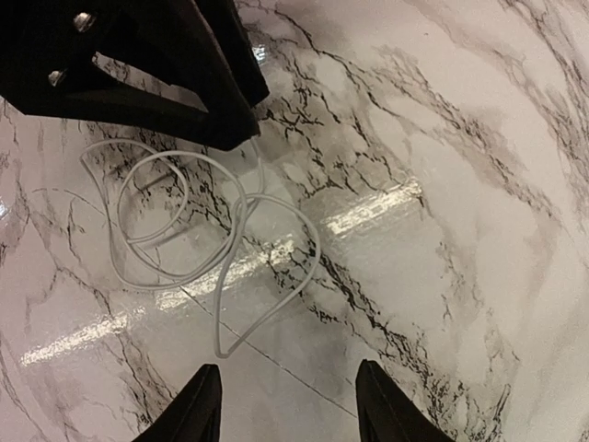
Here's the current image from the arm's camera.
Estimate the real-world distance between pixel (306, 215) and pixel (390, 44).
9.6cm.
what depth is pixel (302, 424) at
12.5cm.
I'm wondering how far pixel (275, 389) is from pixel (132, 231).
9.8cm.
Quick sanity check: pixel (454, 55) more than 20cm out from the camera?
No.
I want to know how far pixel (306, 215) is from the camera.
13.3cm.
